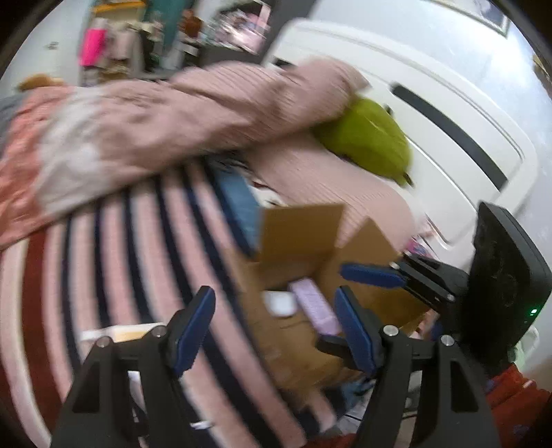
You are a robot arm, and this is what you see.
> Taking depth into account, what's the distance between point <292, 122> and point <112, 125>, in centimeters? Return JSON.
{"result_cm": 41.8}
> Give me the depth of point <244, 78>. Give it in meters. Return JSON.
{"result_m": 0.364}
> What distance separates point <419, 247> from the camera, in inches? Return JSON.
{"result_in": 18.9}
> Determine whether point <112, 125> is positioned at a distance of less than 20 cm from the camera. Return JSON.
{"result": false}
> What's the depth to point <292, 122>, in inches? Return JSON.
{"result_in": 18.9}
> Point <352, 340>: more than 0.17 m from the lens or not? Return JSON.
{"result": false}
